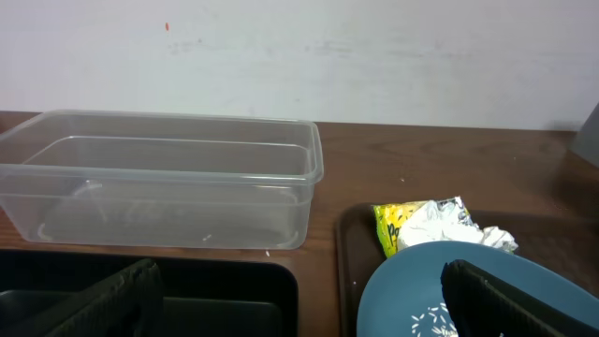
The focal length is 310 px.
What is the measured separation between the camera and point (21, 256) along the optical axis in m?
0.246

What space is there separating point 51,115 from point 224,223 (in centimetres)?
24.2

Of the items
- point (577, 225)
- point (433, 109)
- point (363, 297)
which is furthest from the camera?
point (433, 109)

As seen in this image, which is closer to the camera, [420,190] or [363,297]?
[363,297]

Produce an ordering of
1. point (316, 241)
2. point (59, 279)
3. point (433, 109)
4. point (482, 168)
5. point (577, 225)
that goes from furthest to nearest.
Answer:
point (433, 109), point (482, 168), point (577, 225), point (316, 241), point (59, 279)

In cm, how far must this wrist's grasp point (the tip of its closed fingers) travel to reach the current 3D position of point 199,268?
18.3

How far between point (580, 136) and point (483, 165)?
0.231m

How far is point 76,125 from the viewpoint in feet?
1.201

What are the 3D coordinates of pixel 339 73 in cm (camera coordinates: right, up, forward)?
(7.1, 18.1, 57.5)

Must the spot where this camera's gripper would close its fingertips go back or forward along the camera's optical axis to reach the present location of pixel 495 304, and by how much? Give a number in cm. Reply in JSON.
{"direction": "back", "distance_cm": 2.3}

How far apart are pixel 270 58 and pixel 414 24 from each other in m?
0.264

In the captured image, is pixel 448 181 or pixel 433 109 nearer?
pixel 448 181

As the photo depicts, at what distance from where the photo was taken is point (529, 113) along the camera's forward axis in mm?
634

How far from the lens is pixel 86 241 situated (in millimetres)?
315

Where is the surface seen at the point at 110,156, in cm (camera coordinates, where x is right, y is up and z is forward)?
(-24.6, 1.6, 38.9)

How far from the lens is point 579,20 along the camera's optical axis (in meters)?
0.546

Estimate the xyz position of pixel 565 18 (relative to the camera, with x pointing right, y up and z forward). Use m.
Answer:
(0.476, 0.273, 0.544)

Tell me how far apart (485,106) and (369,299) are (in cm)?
56.0

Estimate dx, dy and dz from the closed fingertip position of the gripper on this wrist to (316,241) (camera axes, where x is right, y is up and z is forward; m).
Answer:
(0.018, -0.046, 0.242)

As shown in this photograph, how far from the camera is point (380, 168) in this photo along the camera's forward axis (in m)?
0.483

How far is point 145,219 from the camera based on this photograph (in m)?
0.296

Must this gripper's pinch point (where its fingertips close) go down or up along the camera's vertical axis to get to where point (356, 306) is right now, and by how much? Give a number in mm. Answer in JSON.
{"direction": "down", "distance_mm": 87}

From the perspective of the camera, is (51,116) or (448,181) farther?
(448,181)

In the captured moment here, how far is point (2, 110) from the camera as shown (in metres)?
0.585

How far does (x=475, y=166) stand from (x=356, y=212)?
0.852 feet

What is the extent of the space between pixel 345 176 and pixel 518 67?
0.432 meters

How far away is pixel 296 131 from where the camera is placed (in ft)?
1.213
